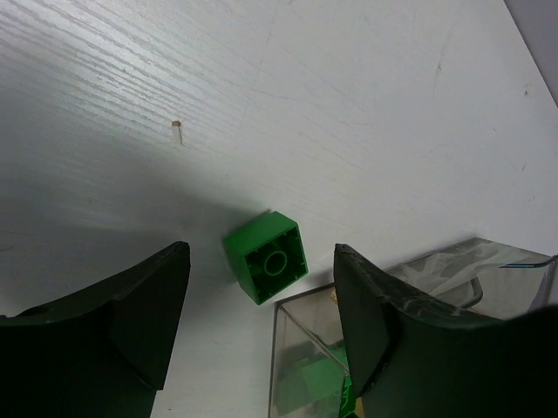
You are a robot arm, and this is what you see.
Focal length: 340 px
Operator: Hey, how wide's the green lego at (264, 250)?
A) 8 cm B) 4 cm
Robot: B
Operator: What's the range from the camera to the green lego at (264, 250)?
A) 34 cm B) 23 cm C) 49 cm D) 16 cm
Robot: D
